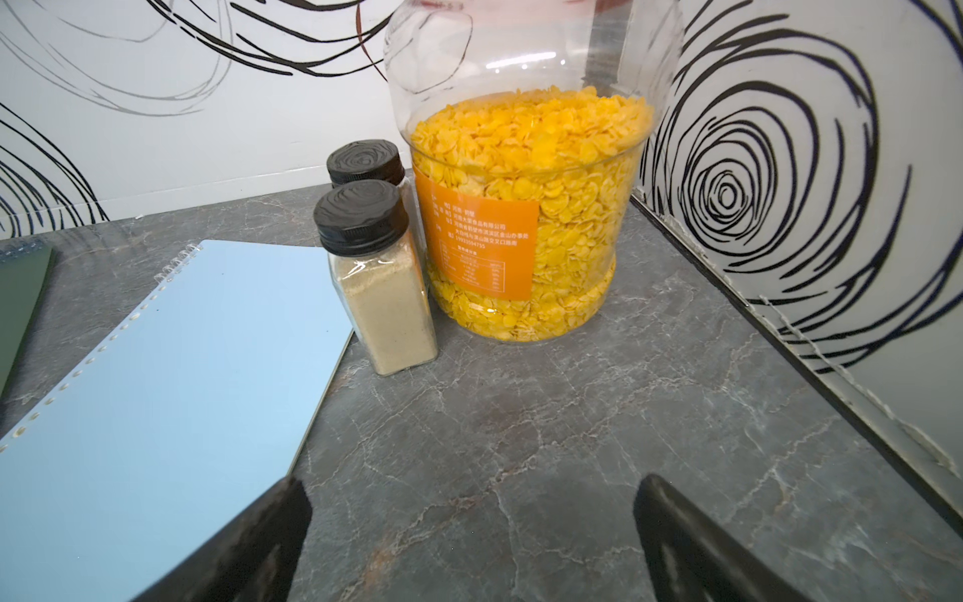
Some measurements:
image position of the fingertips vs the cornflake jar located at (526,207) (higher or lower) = lower
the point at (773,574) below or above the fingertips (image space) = below
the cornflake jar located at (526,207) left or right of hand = right
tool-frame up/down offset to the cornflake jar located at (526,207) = 5 cm up
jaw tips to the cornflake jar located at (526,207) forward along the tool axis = 9 cm
